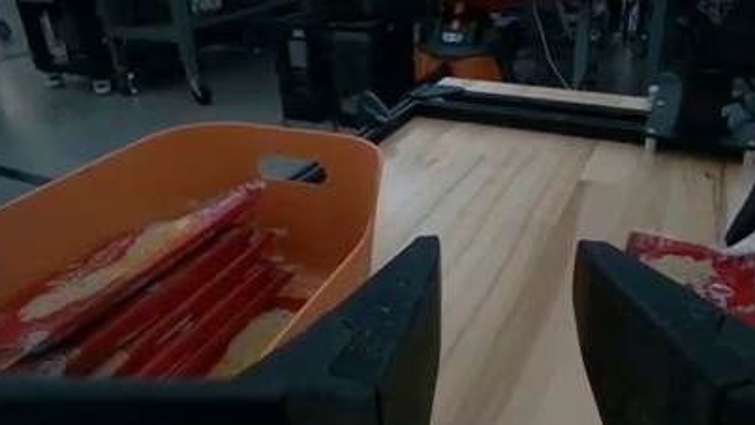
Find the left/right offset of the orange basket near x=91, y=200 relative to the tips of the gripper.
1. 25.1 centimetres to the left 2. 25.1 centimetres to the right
1
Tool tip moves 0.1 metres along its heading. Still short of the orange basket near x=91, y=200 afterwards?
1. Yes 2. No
1
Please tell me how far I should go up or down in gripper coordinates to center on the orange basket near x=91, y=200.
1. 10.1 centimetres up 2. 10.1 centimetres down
2
